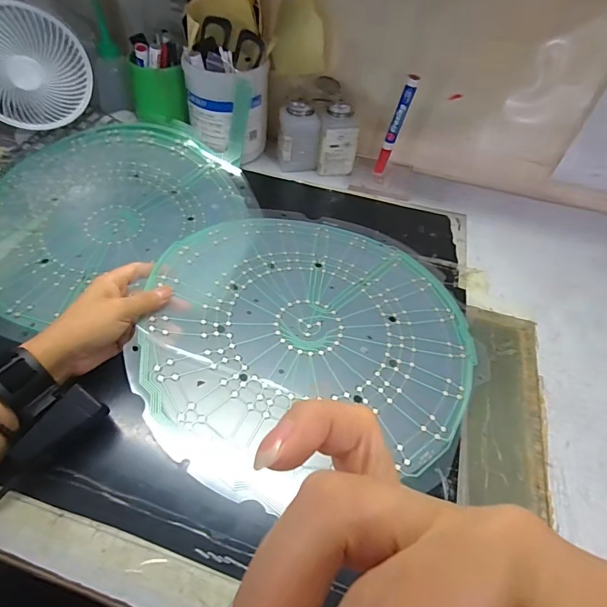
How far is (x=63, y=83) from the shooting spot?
1.678 ft

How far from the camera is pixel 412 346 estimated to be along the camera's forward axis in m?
0.446

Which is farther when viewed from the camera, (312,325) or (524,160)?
(524,160)

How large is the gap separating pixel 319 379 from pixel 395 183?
353 mm

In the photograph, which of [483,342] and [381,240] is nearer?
[483,342]

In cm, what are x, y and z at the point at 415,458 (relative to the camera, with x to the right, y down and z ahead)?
(9.6, 13.5, 36.7)

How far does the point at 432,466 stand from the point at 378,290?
20.3 cm

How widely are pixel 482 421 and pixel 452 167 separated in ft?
1.343

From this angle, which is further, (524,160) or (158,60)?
(524,160)

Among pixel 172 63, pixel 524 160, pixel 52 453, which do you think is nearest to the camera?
pixel 52 453

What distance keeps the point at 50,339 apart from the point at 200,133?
0.386 meters

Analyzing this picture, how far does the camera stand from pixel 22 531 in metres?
0.291

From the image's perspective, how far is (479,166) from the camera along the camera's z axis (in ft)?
2.118

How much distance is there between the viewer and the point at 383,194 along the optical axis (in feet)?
2.008

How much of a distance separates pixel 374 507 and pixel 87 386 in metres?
0.337

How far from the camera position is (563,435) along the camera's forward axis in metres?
0.402

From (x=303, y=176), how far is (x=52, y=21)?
0.356m

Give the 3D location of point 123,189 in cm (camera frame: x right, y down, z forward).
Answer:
(-24.2, -15.3, 54.6)

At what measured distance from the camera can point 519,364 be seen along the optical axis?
44.9cm

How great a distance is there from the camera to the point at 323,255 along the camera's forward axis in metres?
0.523

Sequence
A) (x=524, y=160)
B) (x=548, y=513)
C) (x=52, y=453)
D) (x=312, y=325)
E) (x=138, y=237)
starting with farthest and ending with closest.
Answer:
(x=524, y=160) > (x=138, y=237) > (x=312, y=325) > (x=548, y=513) > (x=52, y=453)

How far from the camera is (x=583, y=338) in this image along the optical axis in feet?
1.567

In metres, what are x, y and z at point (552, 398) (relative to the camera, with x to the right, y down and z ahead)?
(0.246, 0.095, 0.429)
